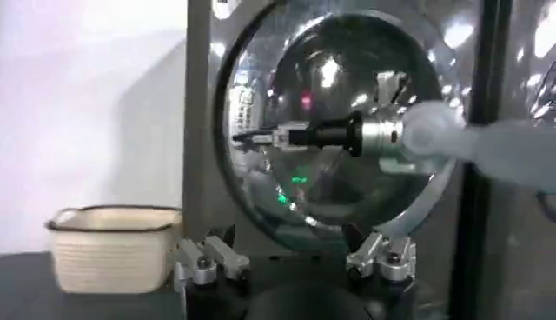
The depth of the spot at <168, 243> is 31.9 in.
